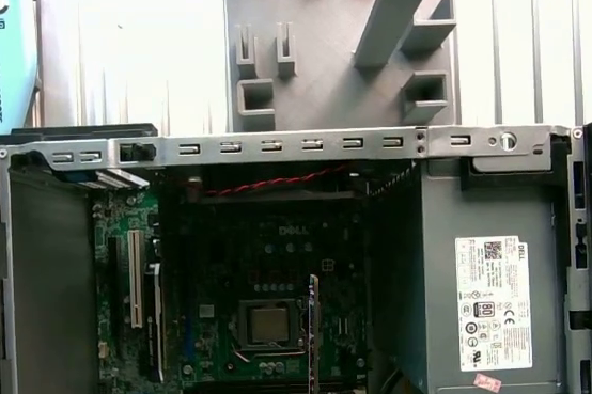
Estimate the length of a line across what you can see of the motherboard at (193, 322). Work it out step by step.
Physical size ≈ 24.4 cm
Edges: (97, 324), (367, 319)
Apparent size = sqrt((367 - 97)^2 + (324 - 319)^2) = 270 px
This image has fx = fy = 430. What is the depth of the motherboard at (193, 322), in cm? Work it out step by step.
Depth = focal length * physical size / apparent size = 430 * 24.4 / 270 = 38.9 cm
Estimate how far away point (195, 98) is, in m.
0.397
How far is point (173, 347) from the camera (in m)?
0.329
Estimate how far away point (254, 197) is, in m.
0.241
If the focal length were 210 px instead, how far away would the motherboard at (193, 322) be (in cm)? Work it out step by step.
Depth = focal length * physical size / apparent size = 210 * 24.4 / 270 = 19.0 cm
